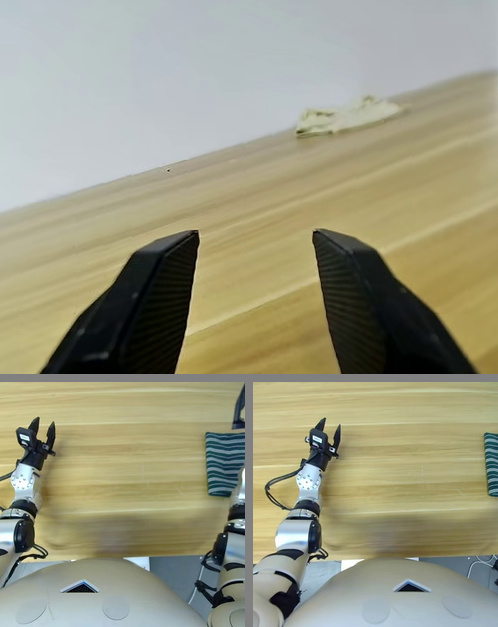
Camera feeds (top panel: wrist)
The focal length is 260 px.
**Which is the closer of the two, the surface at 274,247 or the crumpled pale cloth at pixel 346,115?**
the surface at 274,247

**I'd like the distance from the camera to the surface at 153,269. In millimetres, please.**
65 millimetres

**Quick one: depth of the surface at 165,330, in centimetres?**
6.6 centimetres

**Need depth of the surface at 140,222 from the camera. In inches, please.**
14.3 inches

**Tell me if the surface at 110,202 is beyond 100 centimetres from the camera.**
no

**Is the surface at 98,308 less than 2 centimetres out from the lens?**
no

